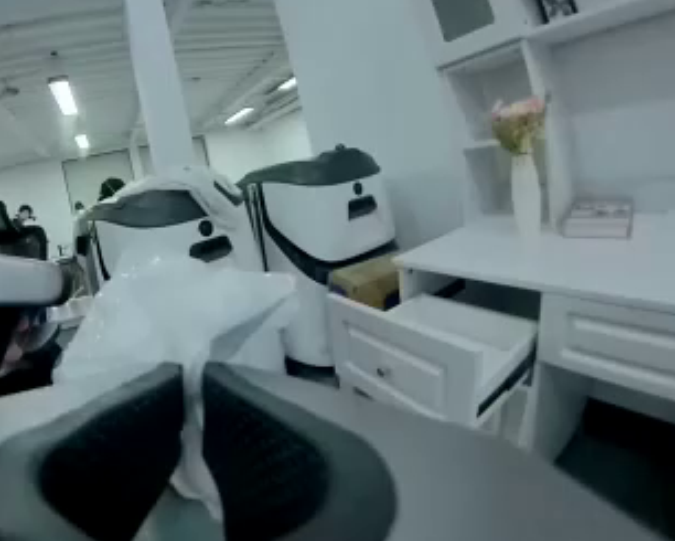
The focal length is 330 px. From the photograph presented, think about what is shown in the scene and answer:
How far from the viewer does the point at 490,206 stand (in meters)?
1.25

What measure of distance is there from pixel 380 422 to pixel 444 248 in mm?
965

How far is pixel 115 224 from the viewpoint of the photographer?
0.85 meters

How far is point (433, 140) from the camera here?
147.0cm

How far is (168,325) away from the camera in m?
0.11

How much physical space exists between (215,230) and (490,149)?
1.03 m

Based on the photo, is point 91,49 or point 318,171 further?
point 91,49

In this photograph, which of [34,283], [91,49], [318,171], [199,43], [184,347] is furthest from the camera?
[199,43]

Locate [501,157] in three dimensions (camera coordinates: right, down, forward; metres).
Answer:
(0.632, -0.383, 1.256)

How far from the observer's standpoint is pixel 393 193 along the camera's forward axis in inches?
68.73

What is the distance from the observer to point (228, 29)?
8.811 ft

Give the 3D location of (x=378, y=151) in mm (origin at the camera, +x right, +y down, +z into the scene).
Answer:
(232, -596, 1726)

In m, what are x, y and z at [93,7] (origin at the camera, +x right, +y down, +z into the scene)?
(-1.632, -1.941, 1.496)

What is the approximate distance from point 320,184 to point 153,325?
1.24 m

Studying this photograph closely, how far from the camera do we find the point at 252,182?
55.59 inches

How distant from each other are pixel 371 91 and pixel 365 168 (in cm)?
50.7

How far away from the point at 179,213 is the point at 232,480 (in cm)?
96.7

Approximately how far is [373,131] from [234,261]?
1.05 m

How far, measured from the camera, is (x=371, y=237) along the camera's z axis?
1464 millimetres

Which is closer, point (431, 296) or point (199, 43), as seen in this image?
point (431, 296)

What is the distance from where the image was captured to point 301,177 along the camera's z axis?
1300mm

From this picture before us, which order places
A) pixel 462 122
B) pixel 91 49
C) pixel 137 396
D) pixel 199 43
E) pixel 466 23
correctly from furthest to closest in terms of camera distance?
pixel 199 43
pixel 91 49
pixel 462 122
pixel 466 23
pixel 137 396

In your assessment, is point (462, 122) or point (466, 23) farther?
point (462, 122)
